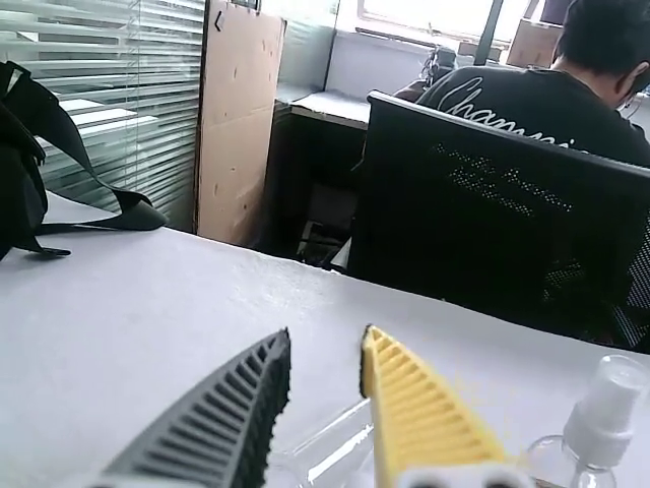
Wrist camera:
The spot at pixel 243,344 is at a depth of 305 millimeters.
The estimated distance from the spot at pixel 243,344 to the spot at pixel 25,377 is 122 millimeters.
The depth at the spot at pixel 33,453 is 218 millimeters.
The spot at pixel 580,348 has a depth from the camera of 392 millimeters.
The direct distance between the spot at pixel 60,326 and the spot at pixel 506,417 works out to 292 millimeters.
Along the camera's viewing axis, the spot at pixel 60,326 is 282 millimeters out.
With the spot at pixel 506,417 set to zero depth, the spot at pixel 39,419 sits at -78 millimeters.
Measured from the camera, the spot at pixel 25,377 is 249 millimeters away.
